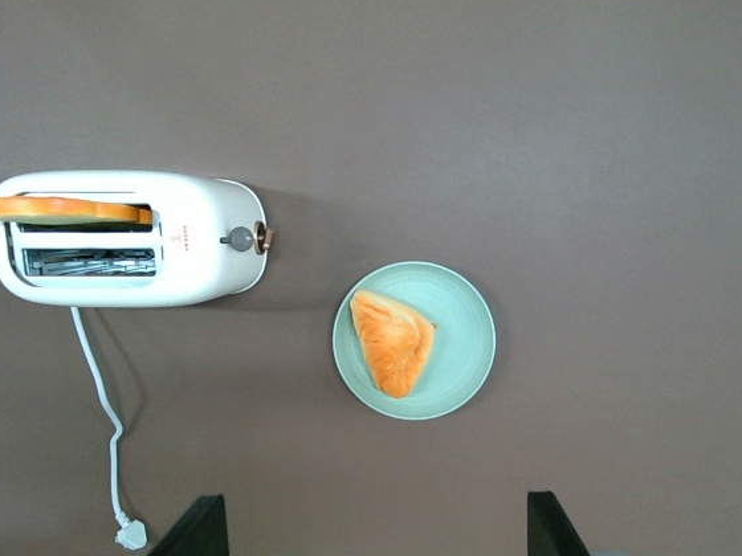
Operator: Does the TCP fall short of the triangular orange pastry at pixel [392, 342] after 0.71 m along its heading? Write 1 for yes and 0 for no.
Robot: 0
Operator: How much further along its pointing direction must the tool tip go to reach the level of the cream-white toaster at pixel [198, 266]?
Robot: Approximately 332 mm.
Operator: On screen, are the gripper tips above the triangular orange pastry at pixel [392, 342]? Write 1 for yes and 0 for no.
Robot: 0.
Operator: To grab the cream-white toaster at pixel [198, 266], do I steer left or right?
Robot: That's left.
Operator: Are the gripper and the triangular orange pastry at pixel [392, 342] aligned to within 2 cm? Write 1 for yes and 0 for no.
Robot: 0
